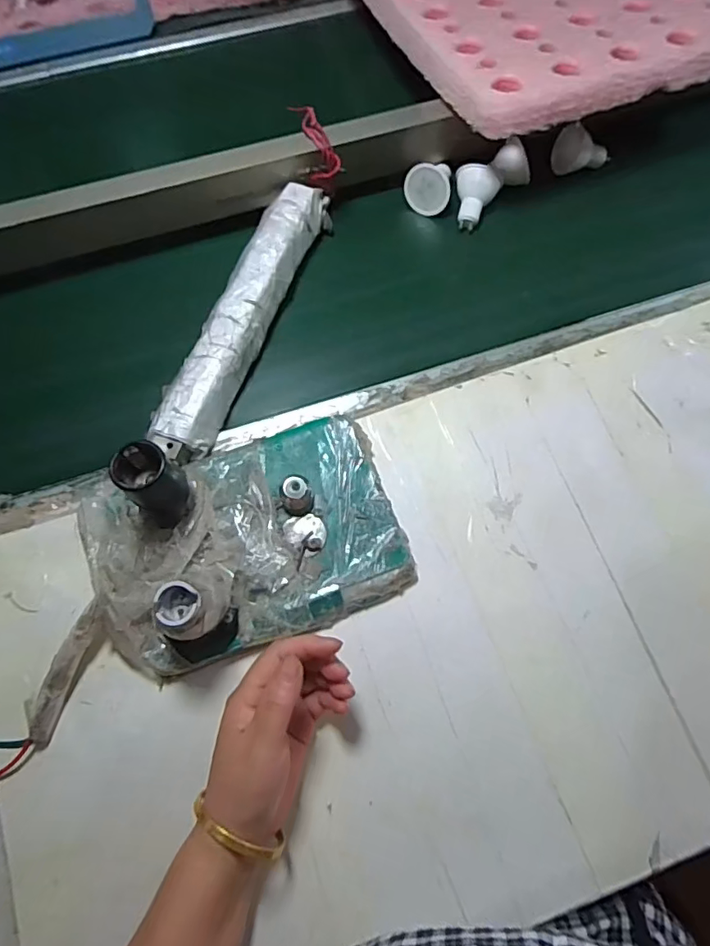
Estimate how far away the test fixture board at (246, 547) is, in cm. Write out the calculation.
Edge pixels: (95, 598), (391, 503)
Real size: about 23.3 cm
Apparent size = sqrt((391 - 95)^2 + (598 - 503)^2) = 311 px
Focal length: about 530 px
Distance from the camera = focal length * real size / apparent size = 530 * 23.3 / 311 = 39.7 cm
